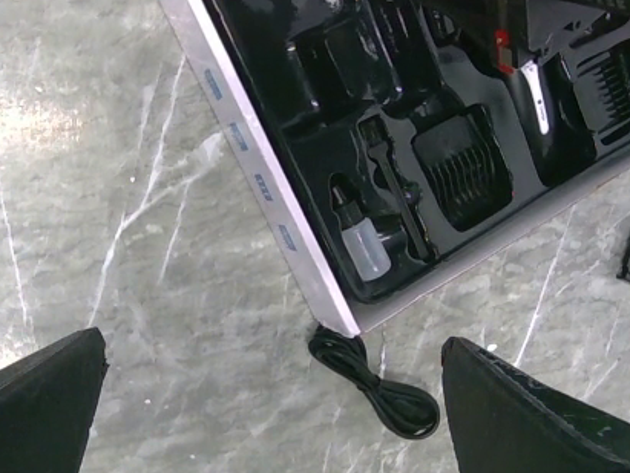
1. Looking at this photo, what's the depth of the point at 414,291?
approximately 12.9 in
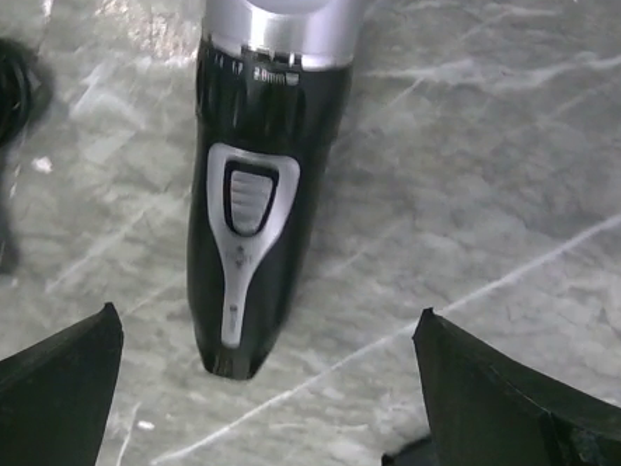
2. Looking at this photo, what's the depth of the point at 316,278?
approximately 8.3 in
